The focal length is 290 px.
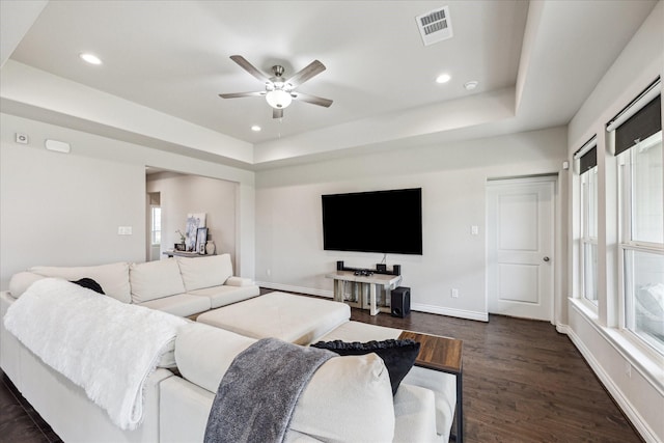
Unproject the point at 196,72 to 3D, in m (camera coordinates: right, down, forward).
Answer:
(-1.36, -1.50, 2.88)

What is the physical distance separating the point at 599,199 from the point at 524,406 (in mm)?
1780

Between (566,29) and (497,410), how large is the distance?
2.51 m

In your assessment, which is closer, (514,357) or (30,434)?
(30,434)

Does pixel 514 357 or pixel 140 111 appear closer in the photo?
pixel 514 357

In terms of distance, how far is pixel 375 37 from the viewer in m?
2.38

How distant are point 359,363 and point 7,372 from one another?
2.91 meters

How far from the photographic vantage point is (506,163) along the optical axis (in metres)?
3.73

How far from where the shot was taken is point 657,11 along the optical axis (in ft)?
5.10

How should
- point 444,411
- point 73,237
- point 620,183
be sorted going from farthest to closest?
point 73,237
point 620,183
point 444,411

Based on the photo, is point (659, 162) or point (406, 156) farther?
point (406, 156)

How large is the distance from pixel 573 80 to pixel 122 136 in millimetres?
4922

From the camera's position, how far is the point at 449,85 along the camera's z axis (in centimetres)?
317

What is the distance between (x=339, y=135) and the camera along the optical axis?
14.3ft

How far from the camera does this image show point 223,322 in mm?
2344

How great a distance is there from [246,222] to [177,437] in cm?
504

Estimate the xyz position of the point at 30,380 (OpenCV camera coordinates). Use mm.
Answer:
(-1929, 1016, 1838)

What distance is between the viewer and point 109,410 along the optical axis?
1.13 meters

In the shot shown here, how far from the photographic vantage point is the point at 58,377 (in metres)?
1.56

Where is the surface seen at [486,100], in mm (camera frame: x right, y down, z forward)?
(1780, -1402, 3316)

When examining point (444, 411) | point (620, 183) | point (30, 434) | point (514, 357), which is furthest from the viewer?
point (514, 357)

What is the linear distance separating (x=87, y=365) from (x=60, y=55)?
2892 mm

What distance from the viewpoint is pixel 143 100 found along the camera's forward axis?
3521 millimetres
